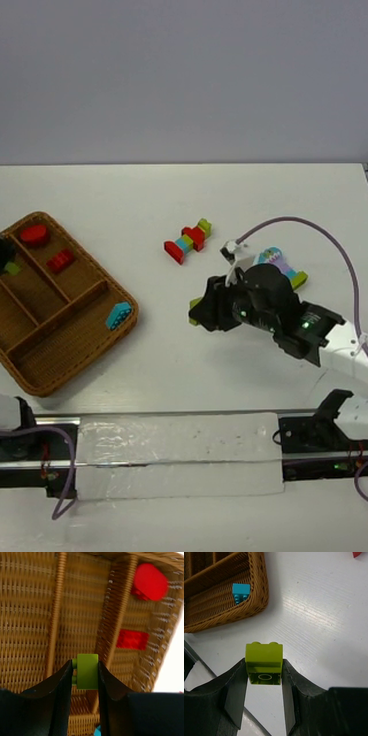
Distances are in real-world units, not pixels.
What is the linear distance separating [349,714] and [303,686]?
0.05m

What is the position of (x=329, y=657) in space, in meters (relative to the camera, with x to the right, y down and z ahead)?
(0.092, 0.023, 0.261)

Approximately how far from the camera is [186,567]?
17.75 inches

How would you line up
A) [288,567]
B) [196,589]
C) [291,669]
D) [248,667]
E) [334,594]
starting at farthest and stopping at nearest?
[196,589]
[288,567]
[334,594]
[248,667]
[291,669]

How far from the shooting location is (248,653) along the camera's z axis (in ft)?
0.41

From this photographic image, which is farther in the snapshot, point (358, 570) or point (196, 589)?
point (196, 589)

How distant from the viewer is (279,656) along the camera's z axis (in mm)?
125

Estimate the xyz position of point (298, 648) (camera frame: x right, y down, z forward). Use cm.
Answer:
(4.2, 0.8, 28.6)

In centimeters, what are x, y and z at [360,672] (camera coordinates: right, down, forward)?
(13.2, 4.5, 24.0)

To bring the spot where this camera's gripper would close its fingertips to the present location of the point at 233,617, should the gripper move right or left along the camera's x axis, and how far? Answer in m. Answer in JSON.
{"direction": "left", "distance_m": 0.076}

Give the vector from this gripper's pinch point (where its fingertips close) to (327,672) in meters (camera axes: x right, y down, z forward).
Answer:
(0.099, 0.031, 0.111)

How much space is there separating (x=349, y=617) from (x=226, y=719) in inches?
9.67

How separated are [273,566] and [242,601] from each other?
11.1 cm

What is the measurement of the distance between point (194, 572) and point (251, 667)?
14.45 inches

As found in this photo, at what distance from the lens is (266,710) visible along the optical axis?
0.30 m

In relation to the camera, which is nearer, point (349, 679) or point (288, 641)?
point (349, 679)

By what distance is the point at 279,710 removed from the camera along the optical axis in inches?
11.39

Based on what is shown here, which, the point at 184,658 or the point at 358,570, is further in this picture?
the point at 184,658

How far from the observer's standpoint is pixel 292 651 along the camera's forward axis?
0.29 meters

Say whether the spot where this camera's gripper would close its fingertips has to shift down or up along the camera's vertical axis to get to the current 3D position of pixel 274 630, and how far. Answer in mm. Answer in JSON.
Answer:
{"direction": "up", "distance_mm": 46}

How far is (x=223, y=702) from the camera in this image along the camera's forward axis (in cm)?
7.0

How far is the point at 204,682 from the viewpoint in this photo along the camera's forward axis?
37.5 centimetres

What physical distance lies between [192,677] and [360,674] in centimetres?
39.2

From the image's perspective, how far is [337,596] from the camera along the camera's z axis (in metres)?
0.27

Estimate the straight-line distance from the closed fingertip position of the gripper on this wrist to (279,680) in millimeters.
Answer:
24

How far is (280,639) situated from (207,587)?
25.9cm

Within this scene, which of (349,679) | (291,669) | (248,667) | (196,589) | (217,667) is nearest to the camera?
(291,669)
